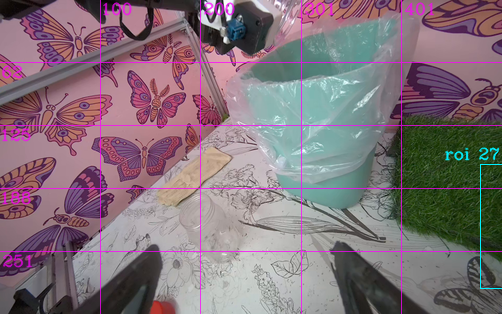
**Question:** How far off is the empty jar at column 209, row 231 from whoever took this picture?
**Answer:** 29.6cm

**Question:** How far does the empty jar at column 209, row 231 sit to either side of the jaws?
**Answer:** 6.4cm left

